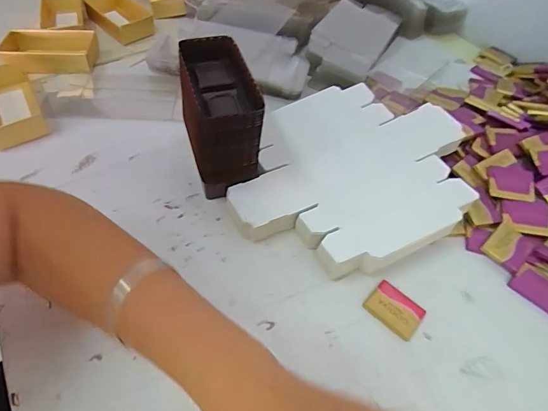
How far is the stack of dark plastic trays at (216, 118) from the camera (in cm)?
40.4
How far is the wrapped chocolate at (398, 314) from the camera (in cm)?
33.0
